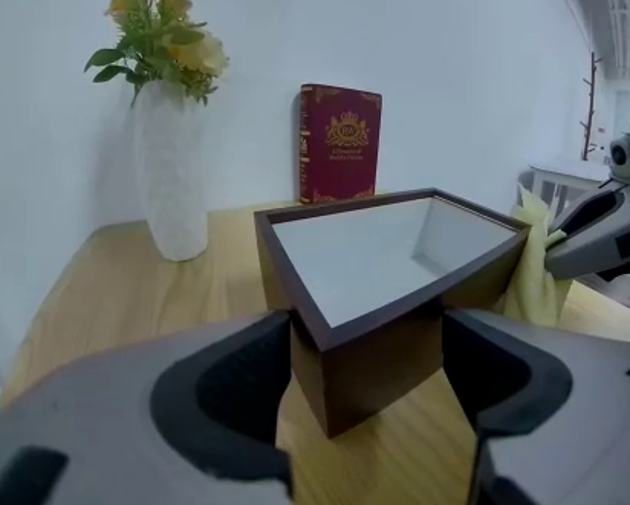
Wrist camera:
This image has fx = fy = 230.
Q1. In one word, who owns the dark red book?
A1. Unknown

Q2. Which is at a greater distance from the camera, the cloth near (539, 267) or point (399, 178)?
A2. point (399, 178)

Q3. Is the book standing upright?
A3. Yes, it's standing upright.

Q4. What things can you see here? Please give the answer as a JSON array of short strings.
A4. ["white vase", "flowers", "dark red book", "open brown box", "yellow cloth", "wooden table", "robot grippers"]

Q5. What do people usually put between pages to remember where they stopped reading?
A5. A bookmark

